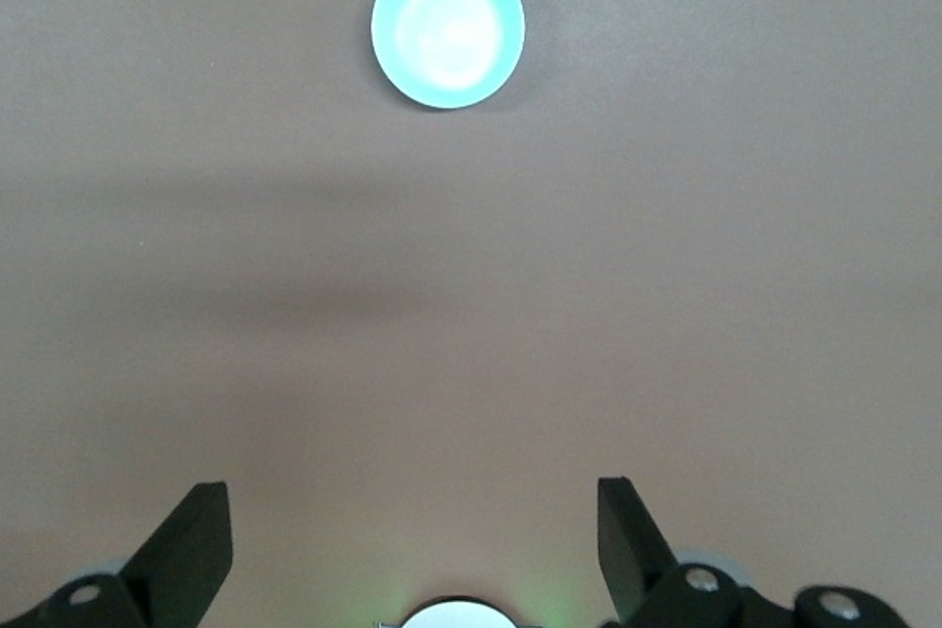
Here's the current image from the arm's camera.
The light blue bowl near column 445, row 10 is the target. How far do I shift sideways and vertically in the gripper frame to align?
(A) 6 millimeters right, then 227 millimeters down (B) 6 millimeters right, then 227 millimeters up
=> B
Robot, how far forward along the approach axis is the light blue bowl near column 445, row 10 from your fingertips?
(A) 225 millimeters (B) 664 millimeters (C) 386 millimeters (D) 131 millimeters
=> C
